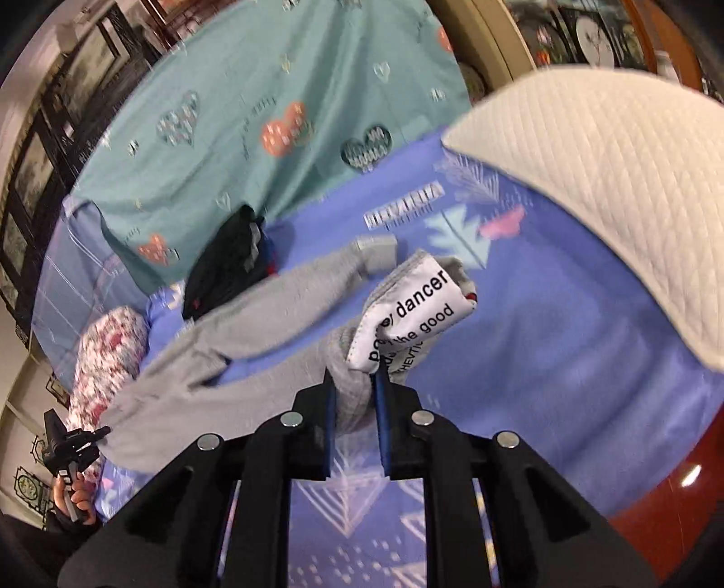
Question: Depth reading at the spot at (217, 296)?
Answer: 554 mm

Question: Do you see a teal heart-print quilt anywhere? Reply YES or NO.
Answer: YES

Question: Tell which is farther away: the spot at (155, 124) or the spot at (478, 203).
Answer: the spot at (155, 124)

